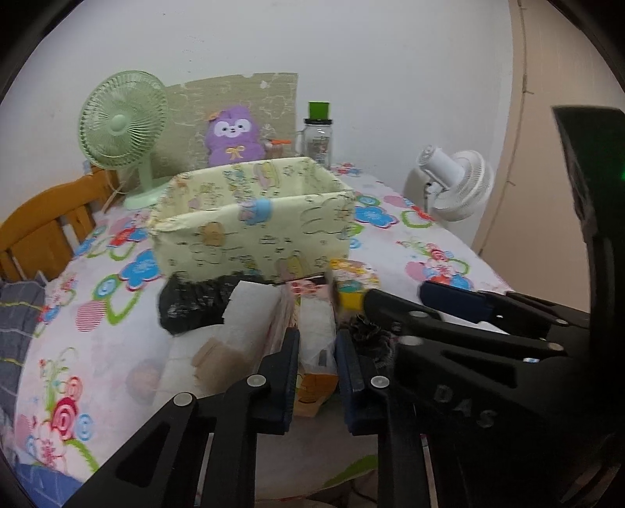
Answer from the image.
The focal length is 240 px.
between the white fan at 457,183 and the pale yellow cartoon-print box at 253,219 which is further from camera The white fan
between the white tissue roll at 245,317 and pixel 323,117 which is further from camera Pixel 323,117
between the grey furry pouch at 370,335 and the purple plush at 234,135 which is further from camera The purple plush
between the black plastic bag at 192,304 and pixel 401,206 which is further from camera Pixel 401,206
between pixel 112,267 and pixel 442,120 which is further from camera Pixel 442,120
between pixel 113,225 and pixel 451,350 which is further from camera Pixel 113,225
